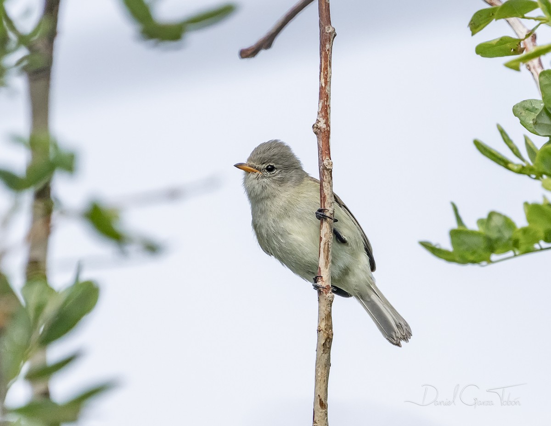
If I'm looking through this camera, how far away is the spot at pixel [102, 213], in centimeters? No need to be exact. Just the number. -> 17
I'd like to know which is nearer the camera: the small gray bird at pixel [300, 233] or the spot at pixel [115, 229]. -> spot at pixel [115, 229]
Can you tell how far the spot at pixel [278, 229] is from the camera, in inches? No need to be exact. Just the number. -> 15
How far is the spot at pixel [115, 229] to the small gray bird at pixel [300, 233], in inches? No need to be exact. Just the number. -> 8
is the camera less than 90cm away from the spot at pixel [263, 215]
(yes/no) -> yes
